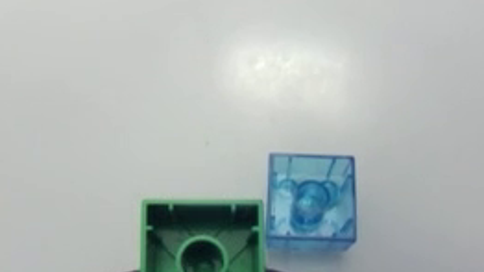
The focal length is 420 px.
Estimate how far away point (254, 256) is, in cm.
10.7
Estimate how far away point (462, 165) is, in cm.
15.9
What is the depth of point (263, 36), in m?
0.20
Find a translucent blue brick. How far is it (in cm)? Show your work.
Position in the image: (311, 180)
Edge pixels: (311, 156), (311, 248)
Apparent span = 248 - 156 = 92 px
True span ≈ 3.3 cm
Depth = focal length × true span / apparent span = 420 × 3.3 / 92 = 15.1 cm
